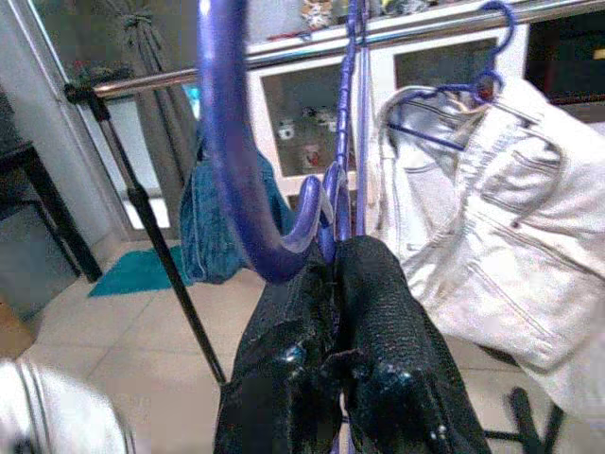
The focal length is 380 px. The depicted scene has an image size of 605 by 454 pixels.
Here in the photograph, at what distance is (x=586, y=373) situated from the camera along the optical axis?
42.9 centimetres

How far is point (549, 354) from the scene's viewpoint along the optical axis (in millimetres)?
455

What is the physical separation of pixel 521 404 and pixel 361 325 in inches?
38.75

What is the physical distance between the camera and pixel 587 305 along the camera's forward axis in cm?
40.9

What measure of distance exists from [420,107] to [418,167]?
8.4cm

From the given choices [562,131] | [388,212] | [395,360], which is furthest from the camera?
[388,212]

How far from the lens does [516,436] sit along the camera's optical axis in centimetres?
79.5

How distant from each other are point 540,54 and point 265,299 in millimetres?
1043

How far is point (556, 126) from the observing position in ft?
1.20

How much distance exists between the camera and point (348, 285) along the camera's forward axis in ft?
0.24

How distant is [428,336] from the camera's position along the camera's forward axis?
0.06 metres

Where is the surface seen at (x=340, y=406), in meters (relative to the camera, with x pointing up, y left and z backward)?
(-0.031, -0.007, -0.064)

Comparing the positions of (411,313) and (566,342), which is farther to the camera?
(566,342)

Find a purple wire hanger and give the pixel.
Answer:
(227, 161)

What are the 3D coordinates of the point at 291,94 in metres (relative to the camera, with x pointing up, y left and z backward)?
(0.338, 0.025, -1.014)

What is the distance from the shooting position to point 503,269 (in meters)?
0.45

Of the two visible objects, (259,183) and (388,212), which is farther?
(388,212)

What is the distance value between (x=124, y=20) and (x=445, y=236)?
1.33 m
